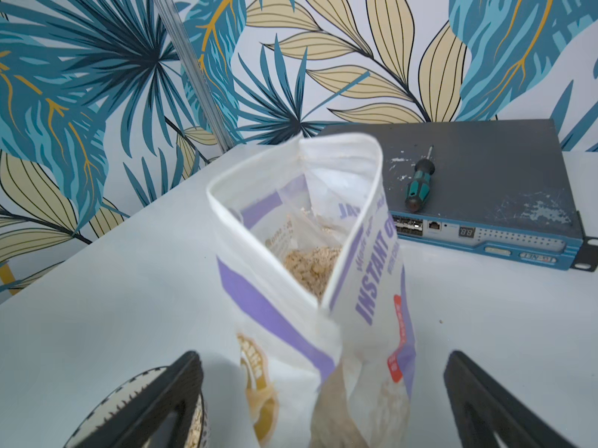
Is the screwdriver leftwards compared to the claw? Return a boolean.
false
In the approach direction, what's the distance between the fingertips and the screwdriver? No need to be exact. Tell me briefly.
The approach-axis offset between the TCP and the screwdriver is 24 centimetres.
